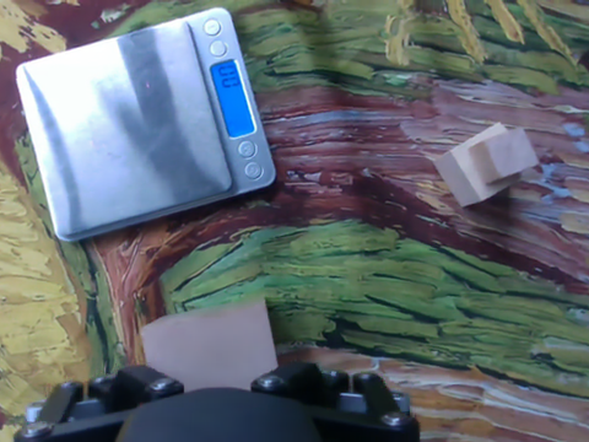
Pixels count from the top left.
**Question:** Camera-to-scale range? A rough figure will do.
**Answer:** approx. 307 millimetres

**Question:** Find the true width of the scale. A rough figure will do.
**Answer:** approx. 124 millimetres

